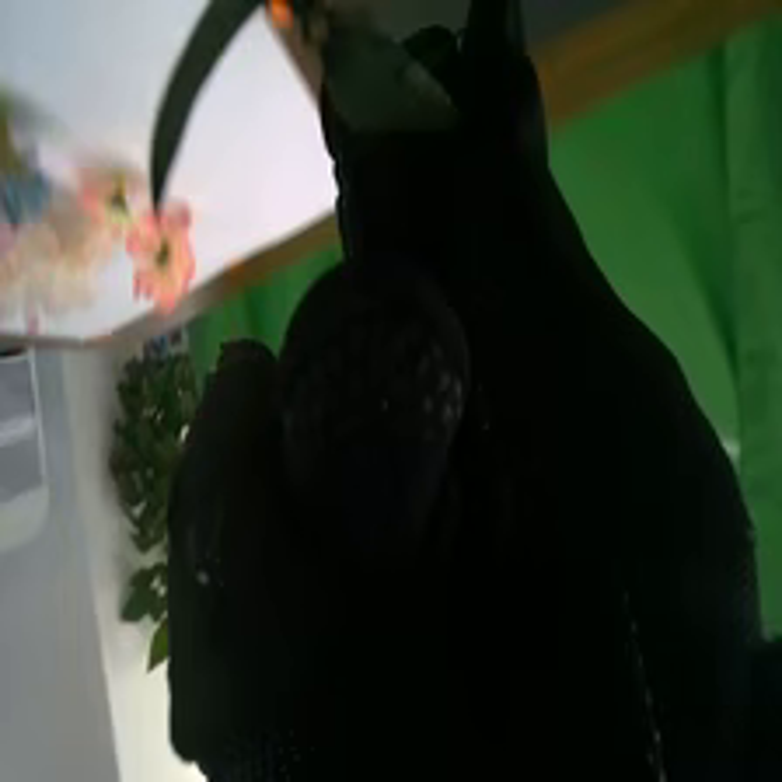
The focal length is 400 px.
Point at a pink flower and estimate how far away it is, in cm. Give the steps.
Location: (158, 242)
Opposite edges: (135, 261), (194, 256)
Span in pixels = sqrt((194 - 135)^2 + (261 - 256)^2) = 59 px
Actual span: about 4.0 cm
Depth = focal length * actual span / span in pixels = 400 * 4.0 / 59 = 27.1 cm
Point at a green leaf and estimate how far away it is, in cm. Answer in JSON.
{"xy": [158, 651], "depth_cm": 277.5}
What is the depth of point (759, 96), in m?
0.959
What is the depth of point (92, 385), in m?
2.594
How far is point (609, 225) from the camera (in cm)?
97.0
